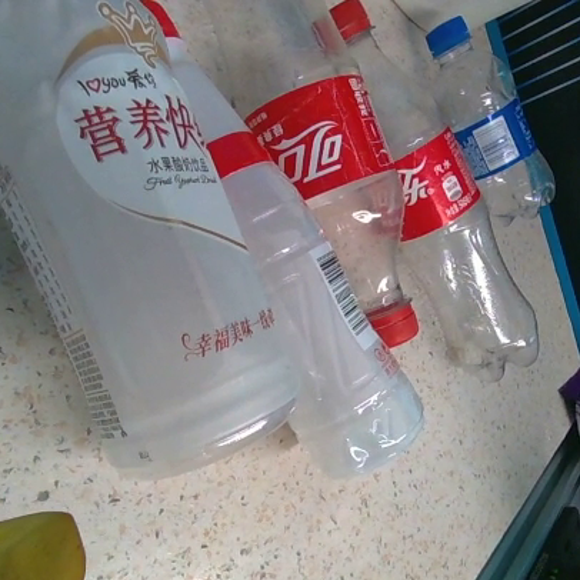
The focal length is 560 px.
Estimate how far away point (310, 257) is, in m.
0.21
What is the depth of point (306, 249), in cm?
21.4
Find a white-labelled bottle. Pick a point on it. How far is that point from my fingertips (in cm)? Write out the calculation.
Where the fingertips would meet: pixel (356, 546), depth ≈ 9.3 cm
White-labelled bottle: pixel (135, 257), depth ≈ 15.5 cm
Ahead = object depth - fingertip depth = 15.5 - 9.3 = 6.2 cm
Right of the fingertips ≈ -6.1 cm
Down from the fingertips ≈ -5.8 cm
Total distance = √(ahead² + right² + down²) = √(6.2² + (-6.1)² + (-5.8)²) = 10.5 cm
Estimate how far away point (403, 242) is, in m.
0.34
